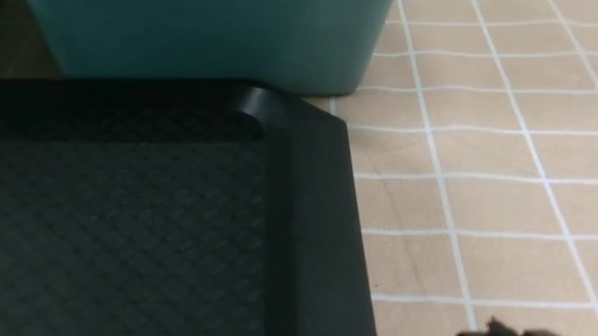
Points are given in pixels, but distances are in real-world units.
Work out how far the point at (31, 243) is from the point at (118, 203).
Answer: approximately 1.8 in
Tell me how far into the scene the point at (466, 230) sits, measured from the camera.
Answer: approximately 14.0 in
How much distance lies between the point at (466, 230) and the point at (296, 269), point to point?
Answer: approximately 4.0 in
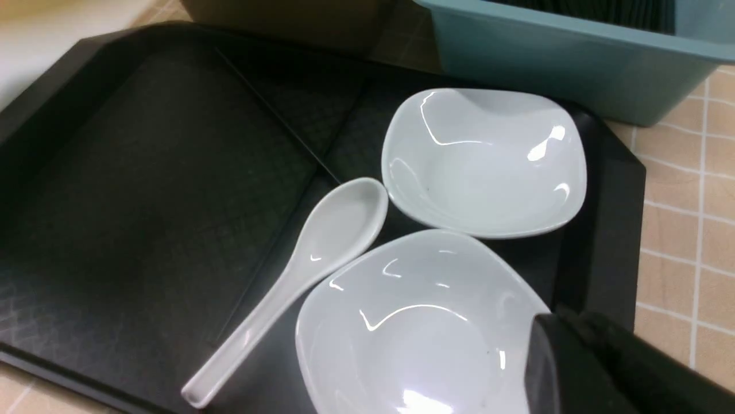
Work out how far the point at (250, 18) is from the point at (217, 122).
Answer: approximately 3.8 in
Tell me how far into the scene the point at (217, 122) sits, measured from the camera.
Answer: approximately 16.1 in
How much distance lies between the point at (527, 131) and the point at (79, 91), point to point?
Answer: approximately 13.4 in
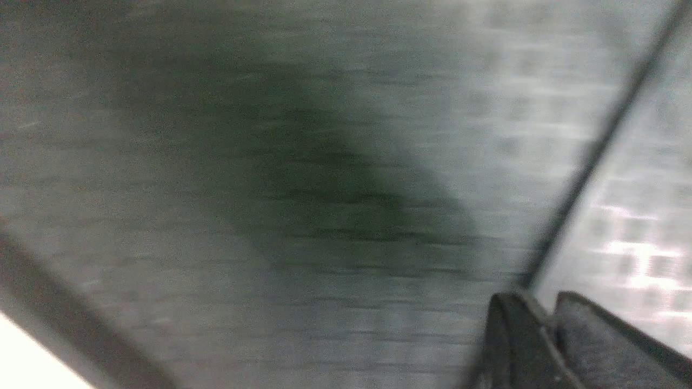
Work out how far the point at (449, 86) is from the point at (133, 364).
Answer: approximately 5.1 in
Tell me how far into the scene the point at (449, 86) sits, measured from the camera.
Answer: approximately 5.5 in
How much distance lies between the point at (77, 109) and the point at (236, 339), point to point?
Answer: approximately 3.2 in
